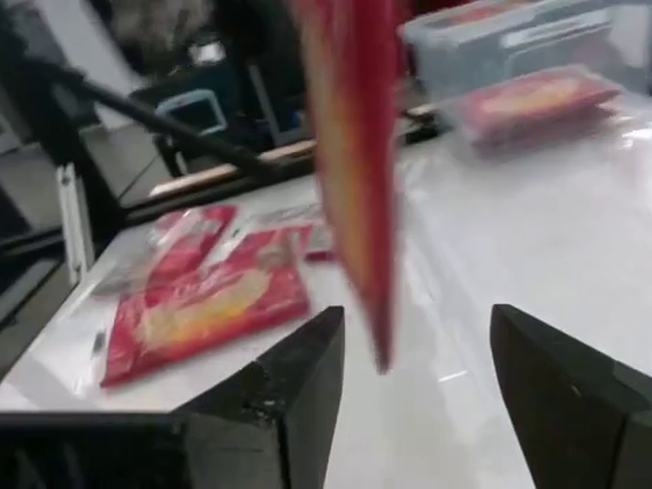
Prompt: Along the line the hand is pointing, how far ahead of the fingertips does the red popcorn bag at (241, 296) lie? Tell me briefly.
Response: About 8.4 inches.

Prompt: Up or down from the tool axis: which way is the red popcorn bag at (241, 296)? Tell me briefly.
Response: Move down.

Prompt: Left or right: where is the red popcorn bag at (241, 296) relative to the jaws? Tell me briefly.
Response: Left, no doubt.

